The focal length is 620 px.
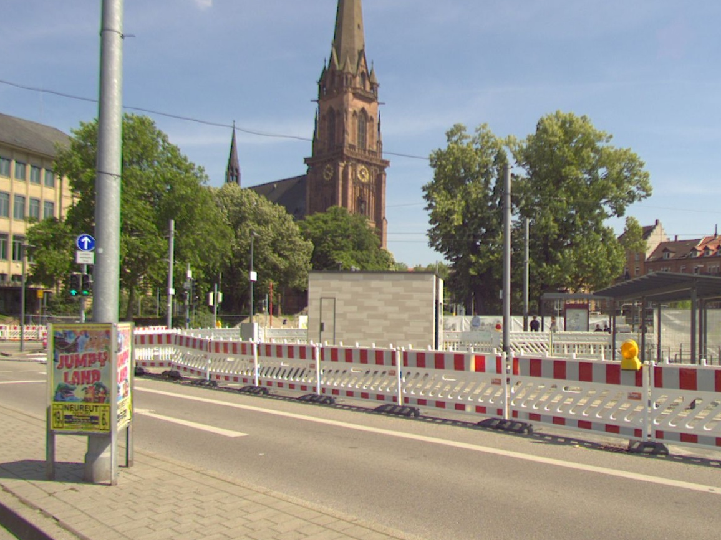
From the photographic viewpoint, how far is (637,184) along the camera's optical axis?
53801 millimetres

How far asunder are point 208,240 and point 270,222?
9294 mm

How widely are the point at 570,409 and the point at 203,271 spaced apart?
5843 centimetres

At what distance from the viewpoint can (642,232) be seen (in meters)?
55.9

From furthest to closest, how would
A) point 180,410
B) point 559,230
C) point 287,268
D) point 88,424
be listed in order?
point 287,268 > point 559,230 > point 180,410 > point 88,424

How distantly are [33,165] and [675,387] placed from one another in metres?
80.1

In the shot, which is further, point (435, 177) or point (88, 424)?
point (435, 177)

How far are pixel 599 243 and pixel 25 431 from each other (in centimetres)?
5210

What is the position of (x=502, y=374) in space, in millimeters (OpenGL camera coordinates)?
(2081, -1478, -8859)

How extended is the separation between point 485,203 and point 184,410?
49.9m

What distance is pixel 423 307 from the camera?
1748 cm

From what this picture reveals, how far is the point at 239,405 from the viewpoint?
11.4 metres

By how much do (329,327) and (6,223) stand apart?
65602 millimetres

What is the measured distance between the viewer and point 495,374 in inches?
352

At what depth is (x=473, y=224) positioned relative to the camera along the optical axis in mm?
56084

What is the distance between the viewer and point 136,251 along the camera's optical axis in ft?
194

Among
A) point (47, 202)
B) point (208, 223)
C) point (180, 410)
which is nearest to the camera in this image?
point (180, 410)

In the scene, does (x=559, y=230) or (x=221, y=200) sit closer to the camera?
(x=559, y=230)

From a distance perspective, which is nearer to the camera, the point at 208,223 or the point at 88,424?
the point at 88,424

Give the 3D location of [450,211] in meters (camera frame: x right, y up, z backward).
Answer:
(8.09, 5.05, -54.91)

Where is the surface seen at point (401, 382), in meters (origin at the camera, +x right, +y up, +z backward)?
(1.17, -3.07, -17.43)

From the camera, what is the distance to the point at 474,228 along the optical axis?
182ft

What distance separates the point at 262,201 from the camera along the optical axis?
7186cm
